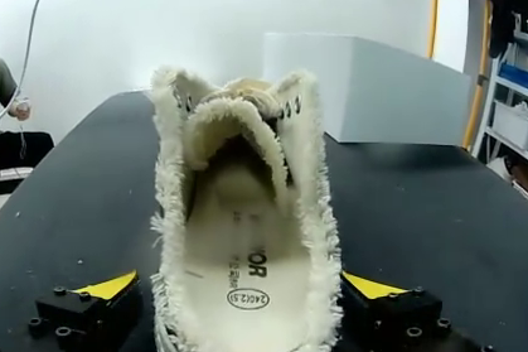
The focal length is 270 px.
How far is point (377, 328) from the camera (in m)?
0.065
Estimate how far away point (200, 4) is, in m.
1.177
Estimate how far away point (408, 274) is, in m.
0.140
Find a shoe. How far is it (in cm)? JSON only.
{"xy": [243, 265], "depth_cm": 11.9}
